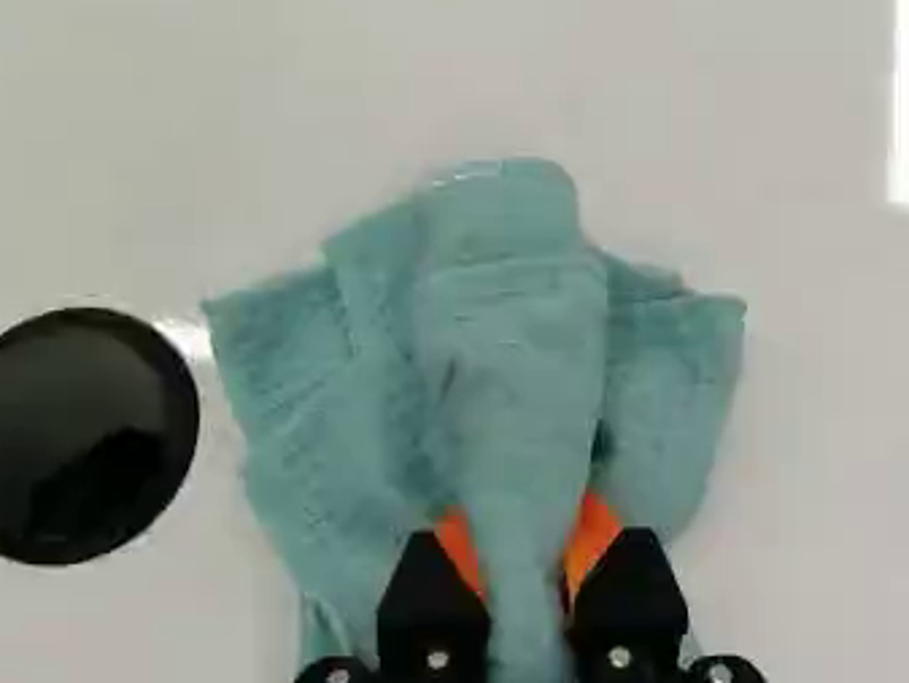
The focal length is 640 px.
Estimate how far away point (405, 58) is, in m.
0.252
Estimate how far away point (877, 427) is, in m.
0.224
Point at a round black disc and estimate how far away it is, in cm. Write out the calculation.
Pixel: (68, 435)
Edges: (68, 309), (68, 565)
Apparent size = 565 - 309 = 256 px
Real size: about 9.0 cm
Depth = focal length * real size / apparent size = 640 * 9.0 / 256 = 22.5 cm
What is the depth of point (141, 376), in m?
0.226
